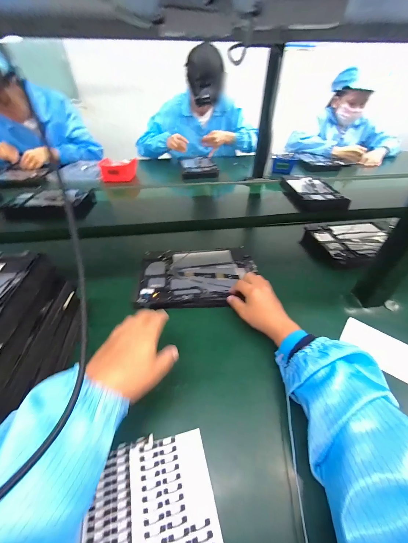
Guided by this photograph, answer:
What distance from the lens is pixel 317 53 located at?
1272 millimetres

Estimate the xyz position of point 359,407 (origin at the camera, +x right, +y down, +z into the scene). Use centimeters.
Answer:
(15.2, 13.4, 21.4)

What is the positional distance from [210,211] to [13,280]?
1236 millimetres

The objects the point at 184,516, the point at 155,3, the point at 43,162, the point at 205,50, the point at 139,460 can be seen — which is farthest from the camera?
the point at 43,162

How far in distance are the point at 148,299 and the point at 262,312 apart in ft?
0.674

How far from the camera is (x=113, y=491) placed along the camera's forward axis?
226 millimetres

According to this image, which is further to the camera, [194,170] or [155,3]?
[194,170]

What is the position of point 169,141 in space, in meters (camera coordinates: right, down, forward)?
(-0.161, -0.606, 1.017)

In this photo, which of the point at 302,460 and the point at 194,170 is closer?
the point at 302,460

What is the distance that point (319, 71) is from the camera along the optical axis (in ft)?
4.292

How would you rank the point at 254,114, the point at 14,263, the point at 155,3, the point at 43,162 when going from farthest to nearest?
the point at 254,114 → the point at 43,162 → the point at 155,3 → the point at 14,263

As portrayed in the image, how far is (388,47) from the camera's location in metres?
1.054

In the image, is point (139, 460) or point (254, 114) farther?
point (254, 114)

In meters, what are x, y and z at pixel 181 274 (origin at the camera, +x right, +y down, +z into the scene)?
(-0.048, 0.007, 0.454)

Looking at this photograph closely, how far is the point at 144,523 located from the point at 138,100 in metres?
2.514

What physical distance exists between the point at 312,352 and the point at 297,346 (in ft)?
0.086

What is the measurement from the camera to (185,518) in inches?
8.39

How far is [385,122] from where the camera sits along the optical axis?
1.167m

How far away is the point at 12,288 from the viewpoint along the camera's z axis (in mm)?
255

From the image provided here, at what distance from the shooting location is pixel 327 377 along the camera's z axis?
9.75 inches

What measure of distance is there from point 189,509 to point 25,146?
4.959ft

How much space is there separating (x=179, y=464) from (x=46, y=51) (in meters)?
2.200

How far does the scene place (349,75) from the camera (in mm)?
1051
